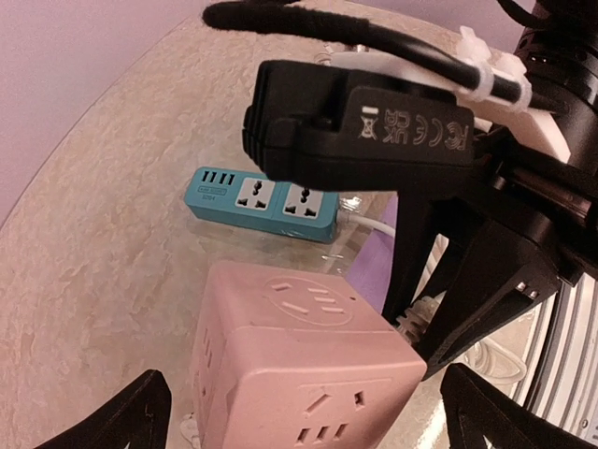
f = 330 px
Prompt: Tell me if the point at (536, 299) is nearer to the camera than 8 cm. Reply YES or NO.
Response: NO

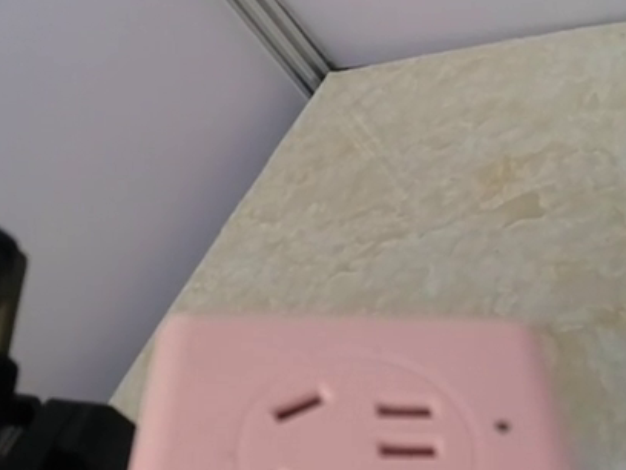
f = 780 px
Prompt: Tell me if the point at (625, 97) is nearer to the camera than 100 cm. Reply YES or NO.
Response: YES

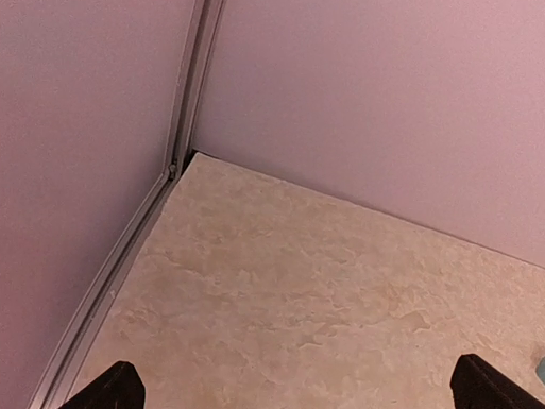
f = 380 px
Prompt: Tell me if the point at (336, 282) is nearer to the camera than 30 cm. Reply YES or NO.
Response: NO

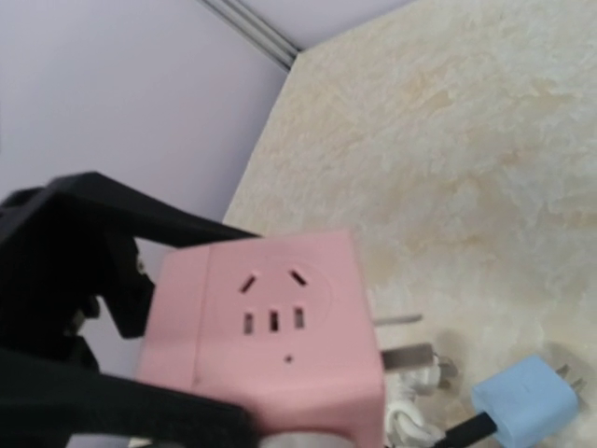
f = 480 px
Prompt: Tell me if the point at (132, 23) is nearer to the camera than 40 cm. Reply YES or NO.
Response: NO

